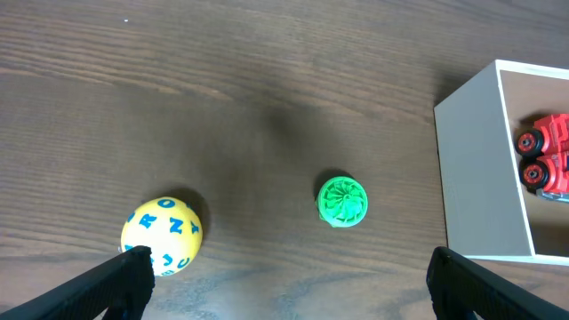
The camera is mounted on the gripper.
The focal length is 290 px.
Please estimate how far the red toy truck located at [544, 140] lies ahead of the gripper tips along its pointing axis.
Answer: I'd say 0.247 metres.
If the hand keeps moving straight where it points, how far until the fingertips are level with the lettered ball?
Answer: The lettered ball: 0.114 metres.
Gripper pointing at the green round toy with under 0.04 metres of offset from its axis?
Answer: nope
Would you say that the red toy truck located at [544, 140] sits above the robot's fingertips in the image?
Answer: Yep.
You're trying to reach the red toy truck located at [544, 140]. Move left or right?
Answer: right
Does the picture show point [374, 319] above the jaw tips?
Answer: Nope.
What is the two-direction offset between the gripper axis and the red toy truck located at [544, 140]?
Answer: Move 0.308 metres to the right and 0.057 metres down.
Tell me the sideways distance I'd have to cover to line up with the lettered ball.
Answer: That's 0.099 metres to the left.
